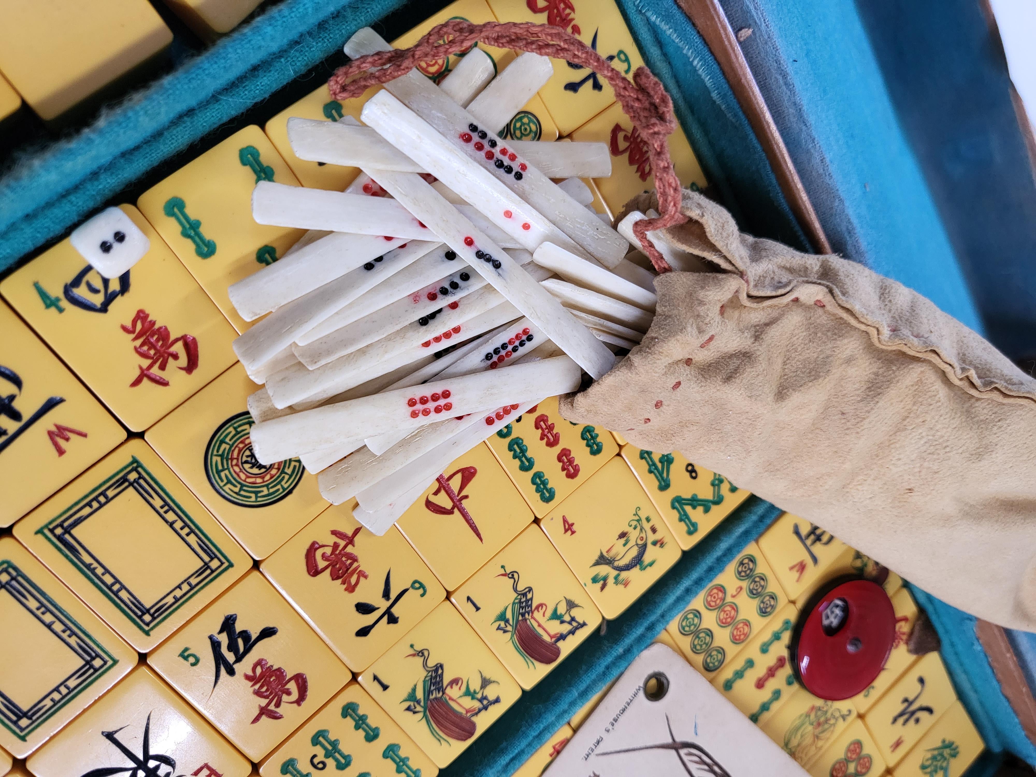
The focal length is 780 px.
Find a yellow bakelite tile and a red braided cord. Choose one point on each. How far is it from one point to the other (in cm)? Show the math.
Yellow bakelite tile: pixel (135, 545), depth ≈ 13.2 cm
Red braided cord: pixel (558, 47), depth ≈ 11.9 cm
Gap across the image ≈ 10.6 cm
Depth gap = 13.2 - 11.9 = 1.3 cm
Total distance = √(gap across the image² + depth gap²) = √(10.6² + 1.3²) = 10.7 cm
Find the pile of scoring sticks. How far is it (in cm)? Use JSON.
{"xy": [432, 285], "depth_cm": 13.3}
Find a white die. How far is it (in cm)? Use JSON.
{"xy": [110, 243], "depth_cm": 11.8}
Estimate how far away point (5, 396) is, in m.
0.12
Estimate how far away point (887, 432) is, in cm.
14.8
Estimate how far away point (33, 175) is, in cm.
11.2
